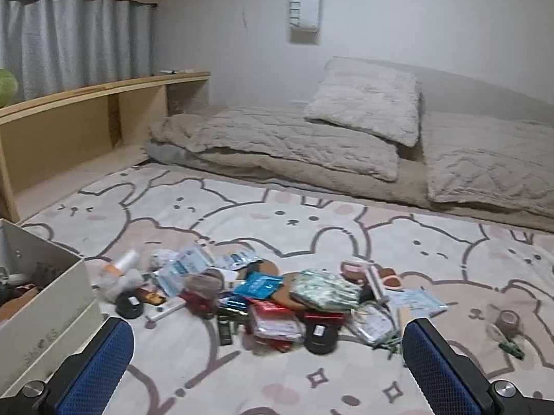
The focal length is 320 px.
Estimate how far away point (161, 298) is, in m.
0.504
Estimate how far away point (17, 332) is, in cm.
27.2
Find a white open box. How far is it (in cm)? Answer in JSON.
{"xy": [50, 302], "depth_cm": 32.7}
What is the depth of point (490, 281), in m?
0.536
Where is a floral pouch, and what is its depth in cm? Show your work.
Location: (326, 289)
Opposite edges: (291, 282), (359, 301)
Size in pixels = sqrt((359 - 291)^2 + (301 - 282)^2) = 71 px
Actual size: about 10.8 cm
Distance from the camera = focal length * actual size / size in pixels = 320 * 10.8 / 71 = 48.7 cm
